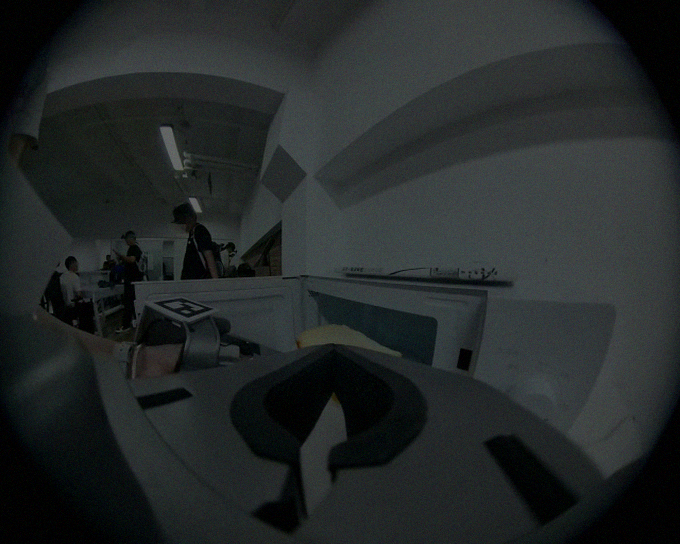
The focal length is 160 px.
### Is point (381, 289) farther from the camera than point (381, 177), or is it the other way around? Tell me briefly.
Between point (381, 289) and point (381, 177), the greater distance from the camera belongs to point (381, 177).

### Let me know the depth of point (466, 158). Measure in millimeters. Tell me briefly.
The camera sees point (466, 158) at a depth of 338 mm.

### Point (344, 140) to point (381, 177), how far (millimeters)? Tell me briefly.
The 3D distance between point (344, 140) and point (381, 177) comes to 209 mm.

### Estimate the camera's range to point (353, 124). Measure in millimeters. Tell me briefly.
Measured from the camera, point (353, 124) is 481 mm away.

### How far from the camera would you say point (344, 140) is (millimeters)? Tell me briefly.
Point (344, 140) sits 524 mm from the camera.

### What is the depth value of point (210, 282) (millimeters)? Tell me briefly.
Seen from the camera, point (210, 282) lies at a depth of 259 mm.

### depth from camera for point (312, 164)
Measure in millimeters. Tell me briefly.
Point (312, 164) lies at roughly 725 mm from the camera.

